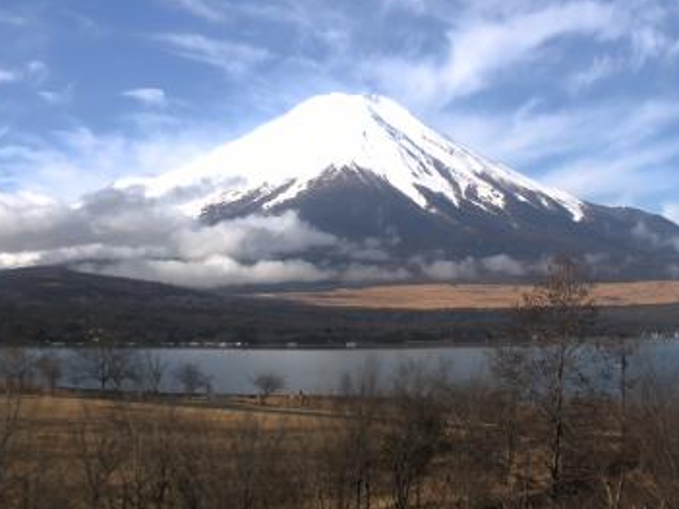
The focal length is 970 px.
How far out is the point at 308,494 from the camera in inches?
1200

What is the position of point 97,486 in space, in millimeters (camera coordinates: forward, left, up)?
(28645, 6986, -6678)

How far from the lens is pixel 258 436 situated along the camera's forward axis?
30.5 metres

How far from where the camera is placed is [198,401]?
6939cm

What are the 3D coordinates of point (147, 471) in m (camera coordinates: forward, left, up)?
(27.83, 5.38, -6.07)

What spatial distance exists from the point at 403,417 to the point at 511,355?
9.75 metres

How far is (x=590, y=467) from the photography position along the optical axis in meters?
27.2

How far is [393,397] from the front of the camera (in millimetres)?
44031

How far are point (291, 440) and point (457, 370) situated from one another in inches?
1271

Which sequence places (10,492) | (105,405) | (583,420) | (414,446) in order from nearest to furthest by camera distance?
(10,492)
(583,420)
(414,446)
(105,405)

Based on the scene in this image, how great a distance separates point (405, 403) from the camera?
4075 cm

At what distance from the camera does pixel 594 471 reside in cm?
2568

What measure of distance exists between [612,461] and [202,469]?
1107 cm

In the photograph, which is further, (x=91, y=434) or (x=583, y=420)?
(x=91, y=434)

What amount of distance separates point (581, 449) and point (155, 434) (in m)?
12.6

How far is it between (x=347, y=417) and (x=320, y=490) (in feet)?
42.6

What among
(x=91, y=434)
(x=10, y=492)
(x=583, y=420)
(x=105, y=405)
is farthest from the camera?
(x=105, y=405)

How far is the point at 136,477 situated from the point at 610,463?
12584mm

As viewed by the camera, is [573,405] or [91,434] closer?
[573,405]

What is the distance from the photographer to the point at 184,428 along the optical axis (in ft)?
121

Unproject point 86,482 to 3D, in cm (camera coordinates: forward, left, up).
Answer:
(3130, 800, -718)

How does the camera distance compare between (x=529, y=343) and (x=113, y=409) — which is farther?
(x=113, y=409)

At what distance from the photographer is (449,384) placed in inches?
1796
